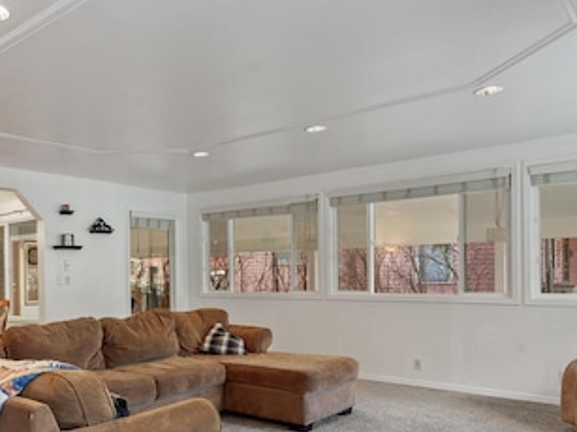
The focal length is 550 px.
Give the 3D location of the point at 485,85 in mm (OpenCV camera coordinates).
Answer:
(1128, -757, 3745)

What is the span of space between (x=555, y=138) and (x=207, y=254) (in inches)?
161

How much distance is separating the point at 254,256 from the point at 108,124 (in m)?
3.45

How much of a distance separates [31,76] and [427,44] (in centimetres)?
207

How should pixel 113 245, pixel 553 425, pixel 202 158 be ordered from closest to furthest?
pixel 553 425 → pixel 202 158 → pixel 113 245

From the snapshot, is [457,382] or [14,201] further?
[14,201]

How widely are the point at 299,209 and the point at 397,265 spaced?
4.28 ft

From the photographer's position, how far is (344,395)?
4.41 m

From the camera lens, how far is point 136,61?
2.90 metres

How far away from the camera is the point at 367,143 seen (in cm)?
513

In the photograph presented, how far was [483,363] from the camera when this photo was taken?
545cm

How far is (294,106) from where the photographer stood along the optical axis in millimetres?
3902

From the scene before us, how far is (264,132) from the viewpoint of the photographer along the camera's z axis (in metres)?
4.55

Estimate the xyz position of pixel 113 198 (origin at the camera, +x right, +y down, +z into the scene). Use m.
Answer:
(-2.11, -0.22, 6.41)

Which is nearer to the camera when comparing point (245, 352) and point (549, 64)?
point (549, 64)

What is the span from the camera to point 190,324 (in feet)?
16.5

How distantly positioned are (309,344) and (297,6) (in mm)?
4576

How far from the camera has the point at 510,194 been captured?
5.50m

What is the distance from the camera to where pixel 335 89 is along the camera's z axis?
3.61 metres

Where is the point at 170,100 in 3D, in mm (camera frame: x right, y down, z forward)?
(-782, -742, 3587)

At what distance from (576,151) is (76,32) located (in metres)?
4.28

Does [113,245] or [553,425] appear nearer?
[553,425]

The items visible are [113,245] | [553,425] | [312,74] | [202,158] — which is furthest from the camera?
[113,245]
